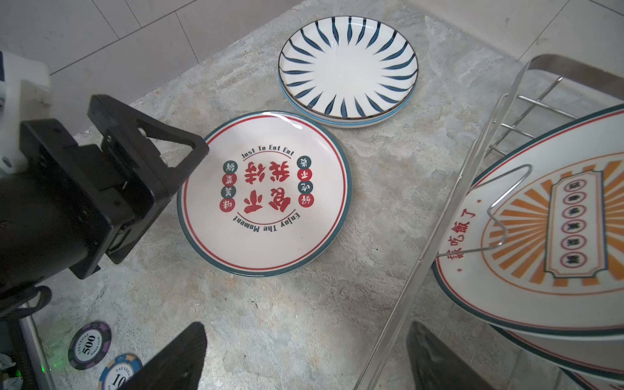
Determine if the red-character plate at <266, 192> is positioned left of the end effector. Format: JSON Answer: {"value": true}
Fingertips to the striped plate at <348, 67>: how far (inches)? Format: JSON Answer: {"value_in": 14.1}
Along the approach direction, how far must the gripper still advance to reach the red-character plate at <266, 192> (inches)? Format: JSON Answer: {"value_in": 7.3}
